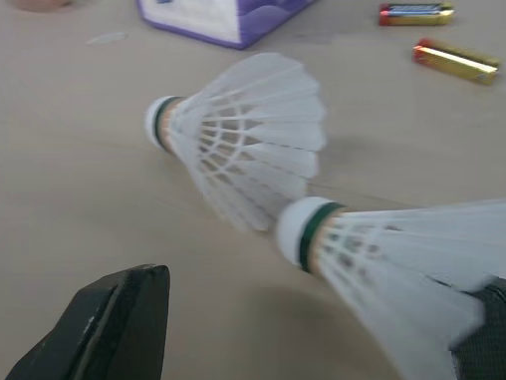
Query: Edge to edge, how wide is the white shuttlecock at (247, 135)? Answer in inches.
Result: 2.4 inches
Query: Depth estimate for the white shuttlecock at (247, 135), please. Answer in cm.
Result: 14.4 centimeters
